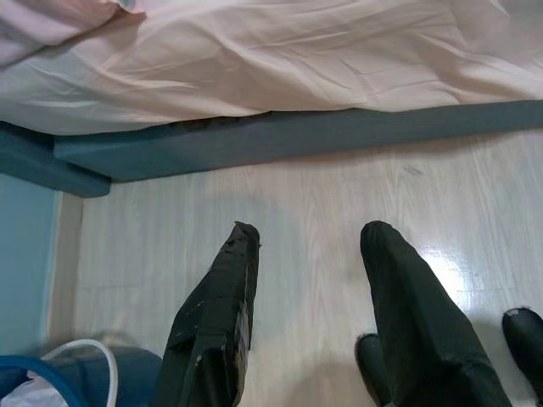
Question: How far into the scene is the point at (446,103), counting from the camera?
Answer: ~18.2 inches

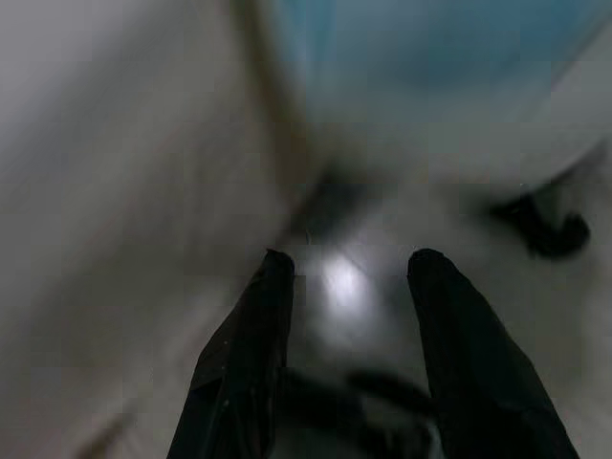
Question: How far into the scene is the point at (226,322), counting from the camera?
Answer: ~3.1 inches

